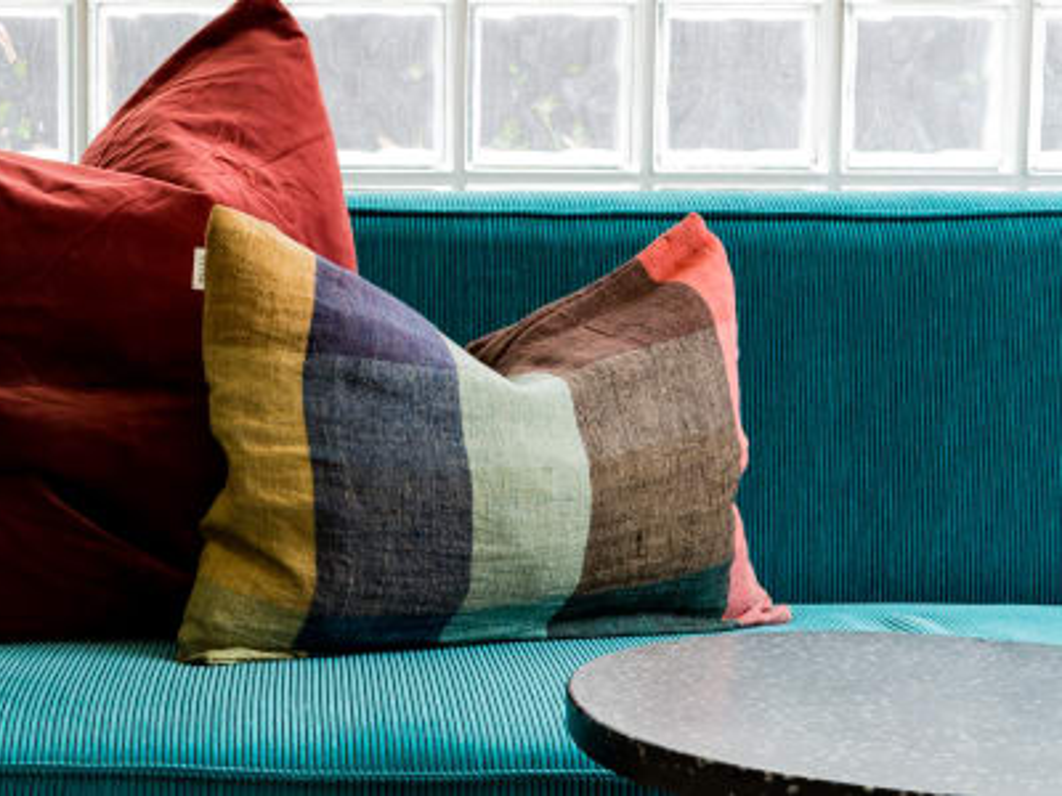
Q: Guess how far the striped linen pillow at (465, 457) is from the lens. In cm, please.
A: Relative to the camera, the striped linen pillow at (465, 457) sits at a depth of 235.9 cm.
